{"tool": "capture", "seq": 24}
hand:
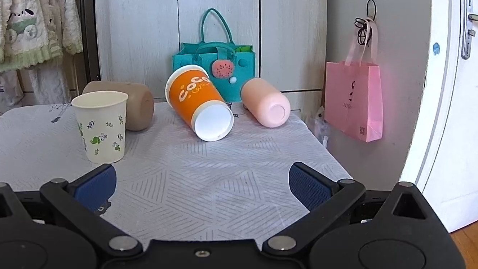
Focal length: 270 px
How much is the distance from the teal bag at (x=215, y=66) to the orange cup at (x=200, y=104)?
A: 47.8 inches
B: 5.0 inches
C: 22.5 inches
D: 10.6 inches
C
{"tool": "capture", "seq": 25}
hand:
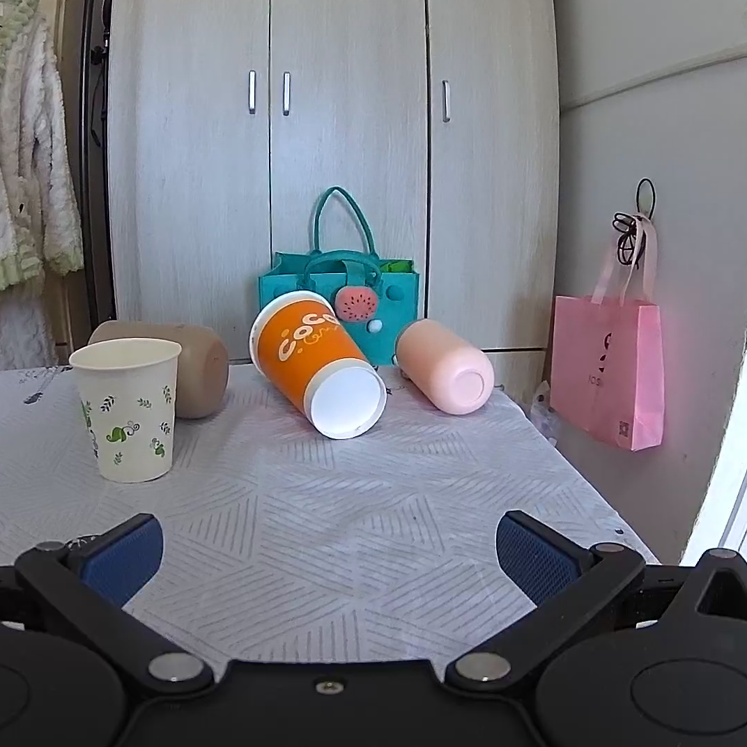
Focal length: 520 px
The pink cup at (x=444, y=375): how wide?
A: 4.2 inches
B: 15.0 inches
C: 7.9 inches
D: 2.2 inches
D
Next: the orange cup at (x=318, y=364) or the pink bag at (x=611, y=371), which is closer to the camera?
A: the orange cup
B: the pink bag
A
